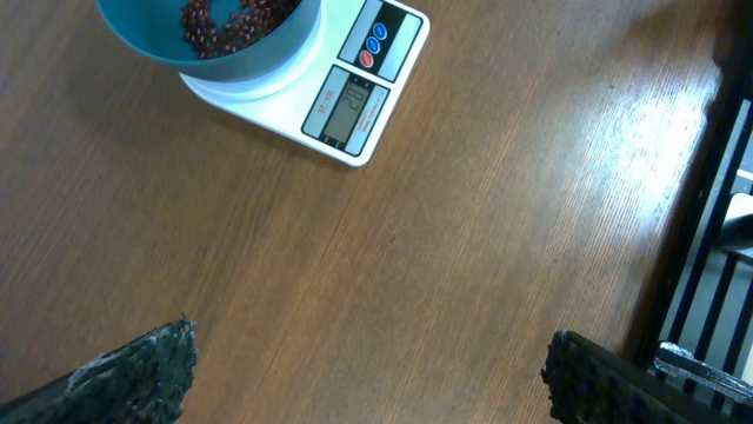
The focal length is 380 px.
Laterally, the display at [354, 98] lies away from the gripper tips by 1.9 centimeters to the left.
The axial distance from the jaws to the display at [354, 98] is 27.0 centimeters.
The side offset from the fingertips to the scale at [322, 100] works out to 4.7 centimeters to the left.
